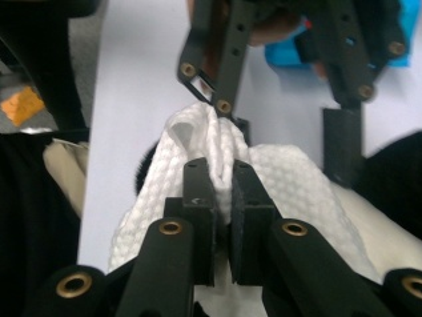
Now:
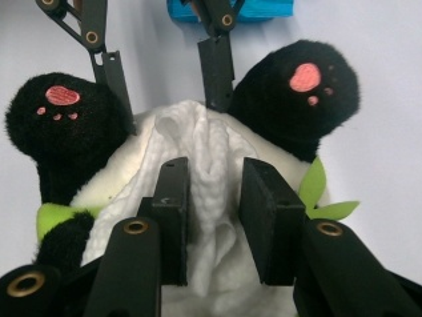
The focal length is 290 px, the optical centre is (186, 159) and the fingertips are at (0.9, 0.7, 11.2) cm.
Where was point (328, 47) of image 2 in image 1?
out of view
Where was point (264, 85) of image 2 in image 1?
[415, 173]
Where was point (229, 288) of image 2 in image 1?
out of view
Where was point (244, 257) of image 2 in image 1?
out of view
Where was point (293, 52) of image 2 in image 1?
out of view
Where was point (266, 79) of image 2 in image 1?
[418, 165]
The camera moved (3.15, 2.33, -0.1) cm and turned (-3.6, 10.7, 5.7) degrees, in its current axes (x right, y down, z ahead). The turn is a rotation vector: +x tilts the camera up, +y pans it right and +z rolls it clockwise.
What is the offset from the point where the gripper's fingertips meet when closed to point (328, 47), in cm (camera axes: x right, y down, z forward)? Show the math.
Same point in image 1: out of view, so can't triangulate
Estimated depth ≈ 12.2 cm
Right of the camera = (x - centre x) × depth / focal length = (328 - 186) × 12.2 / 290 = 6.0 cm
Down from the camera = (y - centre y) × depth / focal length = (47 - 159) × 12.2 / 290 = -4.7 cm
From the fingertips = (right, down, depth) - fingertips = (6.0, -4.7, 12.2) - (0.9, 0.7, 11.2) = (5.1, -5.4, 1.0) cm
If I closed now, would that point be between the fingertips? no
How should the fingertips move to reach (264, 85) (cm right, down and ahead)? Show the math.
Same point in image 1: (415, 173)
Lens distortion: small
Corrected for the turn = (415, 173) rotated by (3.6, -10.7, -5.7) degrees = (337, 136)
Parallax in x = 337 - 264 = 73 px
Pixels from centre = 337 - 186 = 151 px
Depth = (focal length × move right - pixels from centre × move ahead) / parallax = (290 × 3.15 - 151 × (-0.1)) / 73 = (913.5 - (-15.1)) / 73 = 928.6 / 73 = 12.7 cm
Right of the camera = (x - centre x) × depth / focal length = (264 - 186) × 12.7 / 290 = 3.4 cm
Down from the camera = (y - centre y) × depth / focal length = (85 - 159) × 12.7 / 290 = -3.2 cm
From the fingertips = (right, down, depth) - fingertips = (3.4, -3.2, 12.7) - (0.9, 0.7, 11.2) = (2.5, -3.9, 1.5) cm
If I closed now, would that point be between the fingertips? no
